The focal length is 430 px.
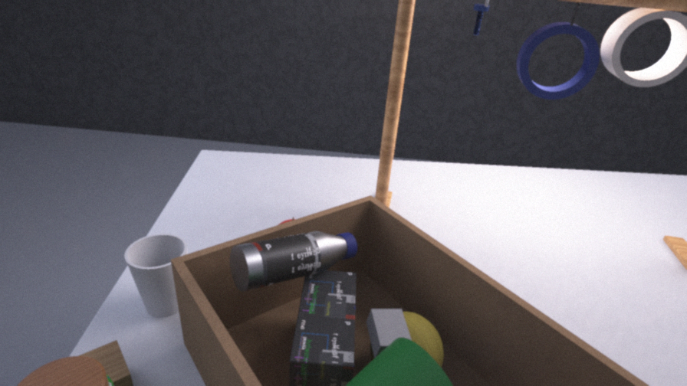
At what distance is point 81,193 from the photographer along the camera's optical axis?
2.321 meters

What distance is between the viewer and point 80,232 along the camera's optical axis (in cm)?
202.2

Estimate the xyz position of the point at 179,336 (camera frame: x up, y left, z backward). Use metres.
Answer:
(-0.165, 0.189, -0.495)

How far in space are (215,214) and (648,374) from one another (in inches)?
24.95

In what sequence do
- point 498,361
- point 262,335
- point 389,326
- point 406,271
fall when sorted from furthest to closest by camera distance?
point 406,271 > point 262,335 > point 498,361 > point 389,326

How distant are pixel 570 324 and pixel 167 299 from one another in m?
0.503

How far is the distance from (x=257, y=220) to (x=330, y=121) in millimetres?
2271

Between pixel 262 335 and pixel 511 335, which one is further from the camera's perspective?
pixel 262 335

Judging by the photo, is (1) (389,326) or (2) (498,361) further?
(2) (498,361)

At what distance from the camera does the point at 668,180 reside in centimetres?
96.9

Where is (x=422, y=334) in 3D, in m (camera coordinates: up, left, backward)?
(-0.139, -0.078, -0.423)

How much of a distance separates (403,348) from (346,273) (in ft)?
0.496

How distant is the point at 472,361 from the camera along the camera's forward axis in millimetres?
477

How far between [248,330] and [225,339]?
166 mm

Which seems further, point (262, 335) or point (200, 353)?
point (262, 335)

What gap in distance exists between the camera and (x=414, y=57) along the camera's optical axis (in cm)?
267.8

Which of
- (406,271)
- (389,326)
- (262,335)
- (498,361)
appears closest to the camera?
(389,326)

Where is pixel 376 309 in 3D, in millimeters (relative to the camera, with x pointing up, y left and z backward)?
(-113, -32, -416)

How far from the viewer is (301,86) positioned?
281.6 cm

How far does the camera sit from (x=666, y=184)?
951 mm

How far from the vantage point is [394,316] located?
1.357 ft

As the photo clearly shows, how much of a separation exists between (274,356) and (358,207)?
203mm

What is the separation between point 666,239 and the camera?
736mm
